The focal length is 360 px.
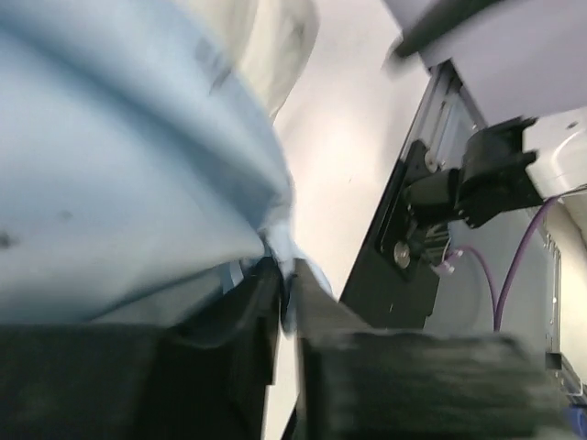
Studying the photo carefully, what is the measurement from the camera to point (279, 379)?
284mm

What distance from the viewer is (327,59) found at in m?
0.406

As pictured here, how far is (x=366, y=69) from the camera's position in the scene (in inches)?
17.89

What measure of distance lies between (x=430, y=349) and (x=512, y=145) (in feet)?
1.216

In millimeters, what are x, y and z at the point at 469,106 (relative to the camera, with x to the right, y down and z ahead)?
(304, -207, 631)

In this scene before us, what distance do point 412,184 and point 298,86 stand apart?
186 millimetres

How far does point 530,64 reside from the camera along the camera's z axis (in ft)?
1.771

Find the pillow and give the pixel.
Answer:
(276, 47)

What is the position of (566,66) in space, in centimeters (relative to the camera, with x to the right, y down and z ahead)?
(39.4, -23.0, 52.0)

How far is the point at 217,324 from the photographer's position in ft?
0.256

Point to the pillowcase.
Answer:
(120, 183)

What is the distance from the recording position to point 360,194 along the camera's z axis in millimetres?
398

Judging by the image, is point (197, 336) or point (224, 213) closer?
point (197, 336)

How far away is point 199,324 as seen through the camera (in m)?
0.078

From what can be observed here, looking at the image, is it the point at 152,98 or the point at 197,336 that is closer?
the point at 197,336

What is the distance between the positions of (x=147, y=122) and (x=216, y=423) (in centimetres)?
11.7

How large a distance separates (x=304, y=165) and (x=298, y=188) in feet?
0.086

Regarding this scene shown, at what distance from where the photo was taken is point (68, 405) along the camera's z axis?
30 mm

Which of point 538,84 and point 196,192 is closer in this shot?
point 196,192
